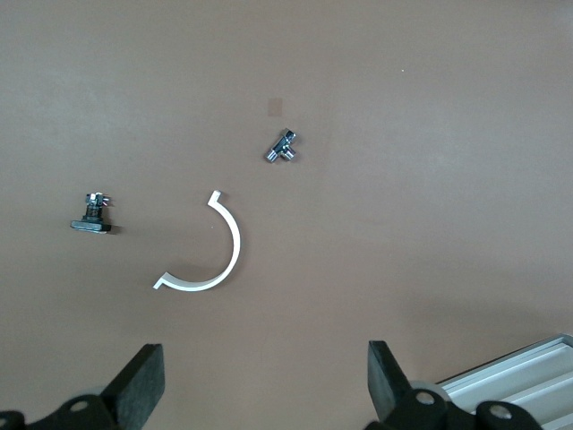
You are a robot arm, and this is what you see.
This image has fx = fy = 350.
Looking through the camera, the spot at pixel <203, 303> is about 61 centimetres away.
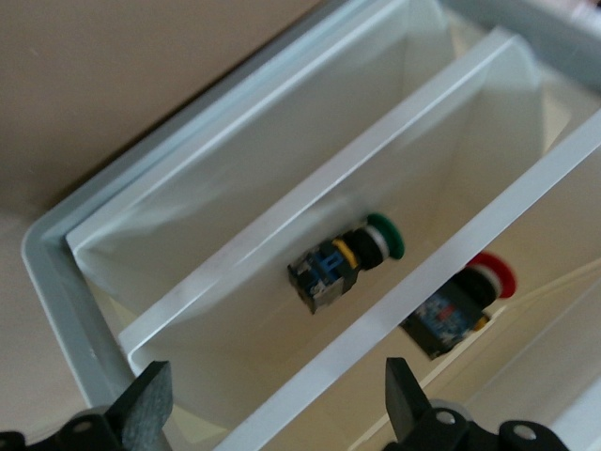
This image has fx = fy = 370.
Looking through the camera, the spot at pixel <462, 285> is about 28 centimetres away.
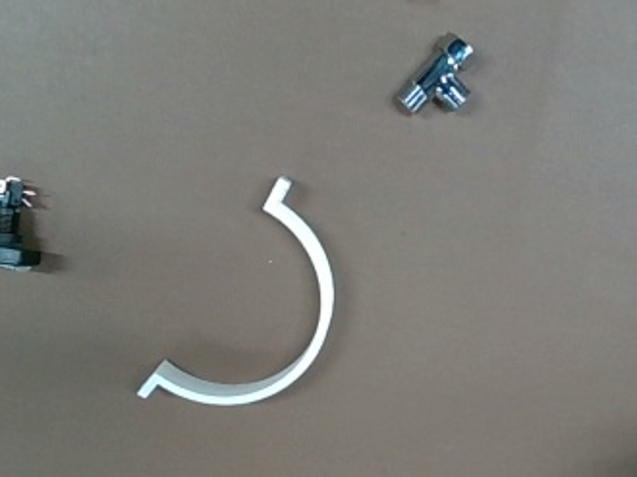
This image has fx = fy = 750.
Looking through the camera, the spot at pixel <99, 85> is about 55 centimetres away.
